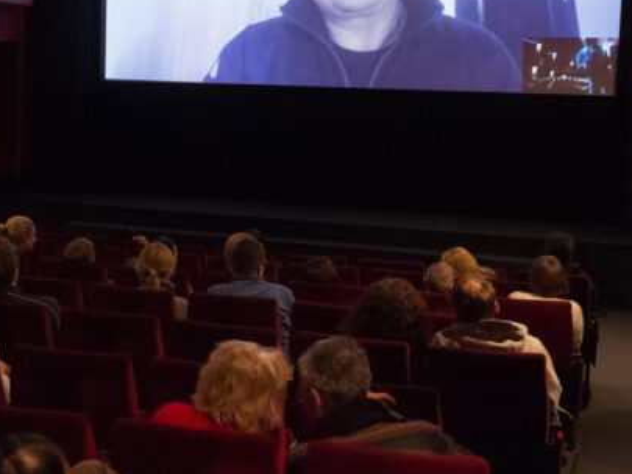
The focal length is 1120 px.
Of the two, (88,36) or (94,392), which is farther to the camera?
(88,36)

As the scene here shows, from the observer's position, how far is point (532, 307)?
5590mm

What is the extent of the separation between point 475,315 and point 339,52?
7374 millimetres

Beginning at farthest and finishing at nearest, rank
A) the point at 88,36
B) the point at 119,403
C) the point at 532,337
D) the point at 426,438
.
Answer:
1. the point at 88,36
2. the point at 532,337
3. the point at 119,403
4. the point at 426,438

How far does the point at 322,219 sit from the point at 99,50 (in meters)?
3.78

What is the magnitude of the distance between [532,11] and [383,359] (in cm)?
770

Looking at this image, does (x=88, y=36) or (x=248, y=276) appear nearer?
(x=248, y=276)

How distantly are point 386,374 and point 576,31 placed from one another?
7735 mm

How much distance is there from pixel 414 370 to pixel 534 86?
7379mm

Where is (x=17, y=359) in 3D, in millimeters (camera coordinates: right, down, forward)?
(-1048, 432, 3899)

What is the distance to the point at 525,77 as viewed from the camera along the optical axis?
11441 mm

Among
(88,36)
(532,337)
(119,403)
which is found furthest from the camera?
(88,36)

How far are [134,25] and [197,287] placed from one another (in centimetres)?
705

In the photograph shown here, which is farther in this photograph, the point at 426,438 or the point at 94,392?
the point at 94,392

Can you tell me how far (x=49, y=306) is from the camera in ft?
15.7

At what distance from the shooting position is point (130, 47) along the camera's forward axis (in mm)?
12935

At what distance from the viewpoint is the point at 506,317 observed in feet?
18.2

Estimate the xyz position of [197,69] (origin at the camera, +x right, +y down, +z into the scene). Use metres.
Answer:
(-1.34, -1.90, 12.57)

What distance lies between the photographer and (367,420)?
3.24 metres

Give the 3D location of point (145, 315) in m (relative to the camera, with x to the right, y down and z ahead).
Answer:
(-0.72, 0.33, 4.70)

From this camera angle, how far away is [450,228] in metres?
11.1

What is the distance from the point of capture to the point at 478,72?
1147cm

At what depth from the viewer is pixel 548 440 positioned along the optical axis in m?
4.57
